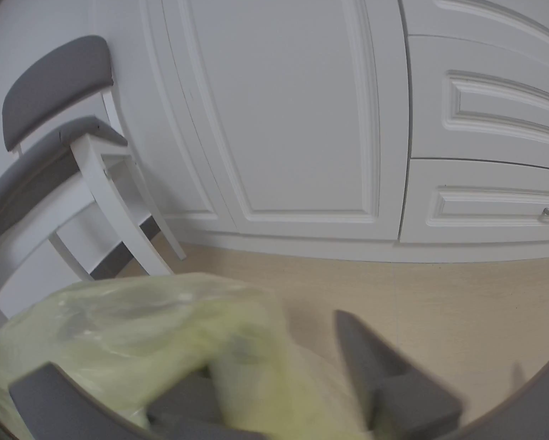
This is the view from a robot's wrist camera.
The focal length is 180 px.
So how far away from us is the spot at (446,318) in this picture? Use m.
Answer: 0.236
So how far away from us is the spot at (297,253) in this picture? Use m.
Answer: 0.495
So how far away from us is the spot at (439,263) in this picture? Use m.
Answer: 0.331
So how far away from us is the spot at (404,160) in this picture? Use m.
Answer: 0.242
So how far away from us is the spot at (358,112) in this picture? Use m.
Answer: 0.232
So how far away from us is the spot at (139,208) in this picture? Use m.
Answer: 0.778
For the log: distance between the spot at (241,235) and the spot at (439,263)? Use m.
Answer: 0.531
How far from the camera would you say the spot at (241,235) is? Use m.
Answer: 0.533
